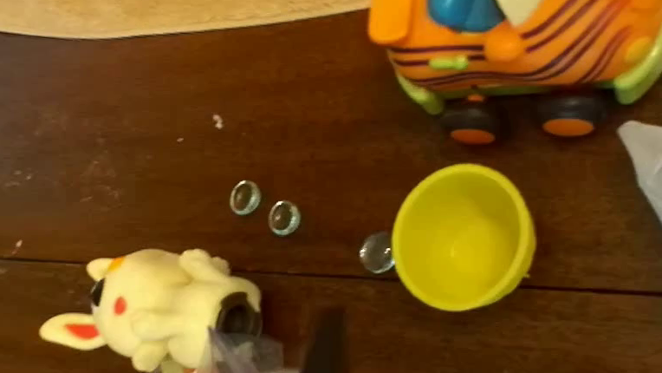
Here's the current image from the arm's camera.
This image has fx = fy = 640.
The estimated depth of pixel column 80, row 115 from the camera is 489 millimeters.
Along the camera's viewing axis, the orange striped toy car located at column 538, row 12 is 234 millimeters out.
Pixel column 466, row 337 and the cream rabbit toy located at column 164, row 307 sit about 147 millimeters from each other.
